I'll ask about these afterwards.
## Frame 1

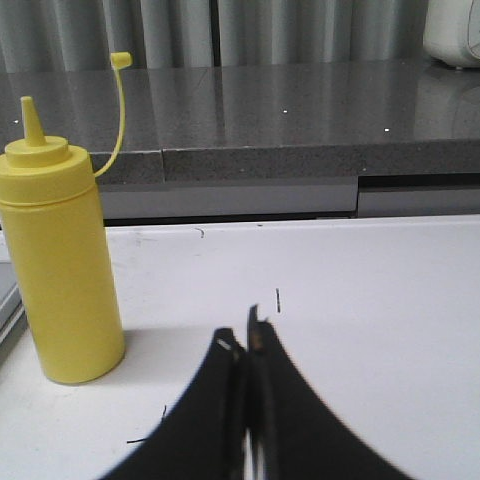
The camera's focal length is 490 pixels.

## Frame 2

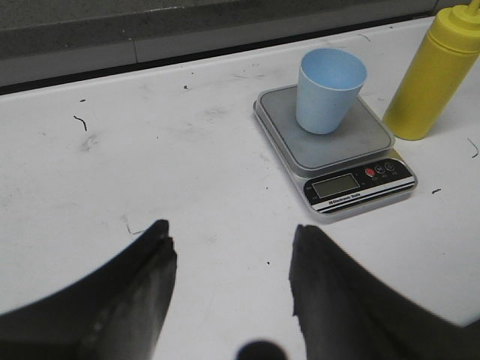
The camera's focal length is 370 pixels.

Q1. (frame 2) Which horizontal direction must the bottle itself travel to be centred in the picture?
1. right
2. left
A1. 2

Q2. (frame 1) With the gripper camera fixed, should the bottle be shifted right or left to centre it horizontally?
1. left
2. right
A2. 2

